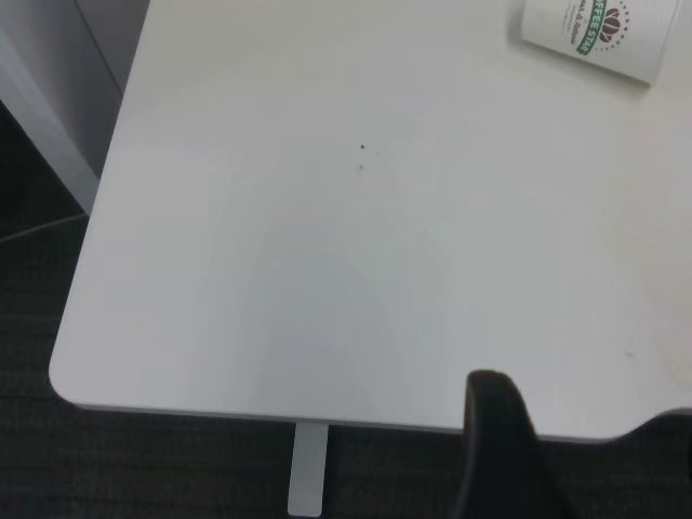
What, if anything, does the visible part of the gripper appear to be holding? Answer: The visible part of the gripper does not appear to be holding anything.
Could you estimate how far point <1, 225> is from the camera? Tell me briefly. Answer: Roughly 143.5 centimetres from the viewpoint.
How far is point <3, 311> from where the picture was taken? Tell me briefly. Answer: Point <3, 311> sits about 133.8 centimetres away.
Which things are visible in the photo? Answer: The photo shows a white tabletop, part of a white cup with a printed coffee logo, a dark floor, a grey panel at the upper left, a light grey bar below the table edge and dark shapes at the lower right.
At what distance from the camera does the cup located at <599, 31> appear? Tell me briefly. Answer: It's roughly 54.3 centimetres from the lens.
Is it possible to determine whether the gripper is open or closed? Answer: No, too little of the gripper is visible to determine whether it is open or closed.
